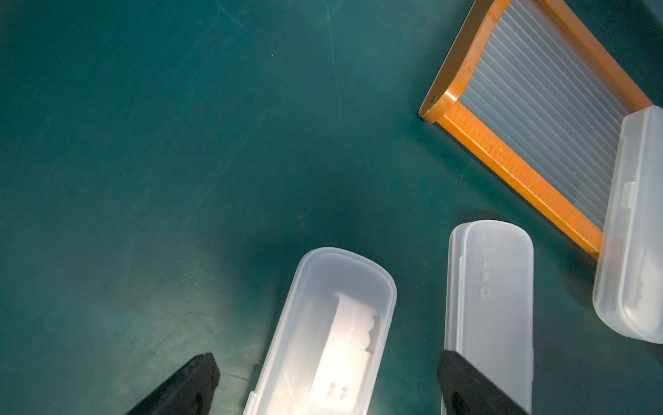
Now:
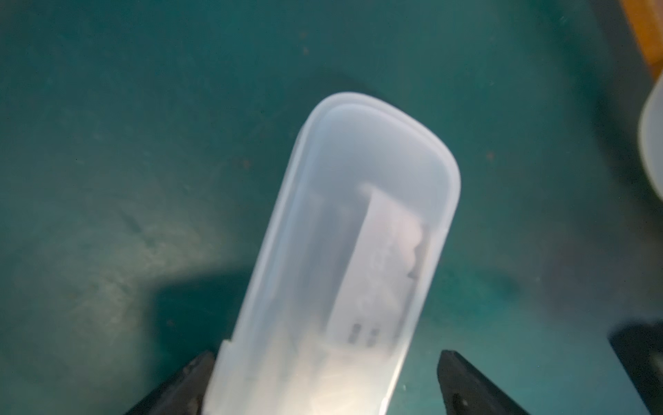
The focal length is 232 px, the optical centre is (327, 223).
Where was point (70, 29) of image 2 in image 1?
[192, 236]
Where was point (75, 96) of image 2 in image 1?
[190, 266]
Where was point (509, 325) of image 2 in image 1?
hidden
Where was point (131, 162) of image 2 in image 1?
[212, 295]
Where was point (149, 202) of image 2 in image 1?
[218, 316]
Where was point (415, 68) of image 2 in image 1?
[366, 221]
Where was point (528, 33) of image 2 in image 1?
[437, 188]
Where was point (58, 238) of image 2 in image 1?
[173, 339]
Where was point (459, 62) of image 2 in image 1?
[394, 213]
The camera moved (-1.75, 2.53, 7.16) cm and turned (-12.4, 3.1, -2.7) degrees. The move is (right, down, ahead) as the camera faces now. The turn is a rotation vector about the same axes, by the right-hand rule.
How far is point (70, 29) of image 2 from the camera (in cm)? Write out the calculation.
Match in image 1: (192, 236)
Lens distortion: small, but non-square pixels can throw off triangulation
Depth by eye ≈ 6.8 cm
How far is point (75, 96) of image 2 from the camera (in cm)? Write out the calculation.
Match in image 1: (190, 266)
Lens distortion: small, but non-square pixels can throw off triangulation
Depth by eye ≈ 7.0 cm
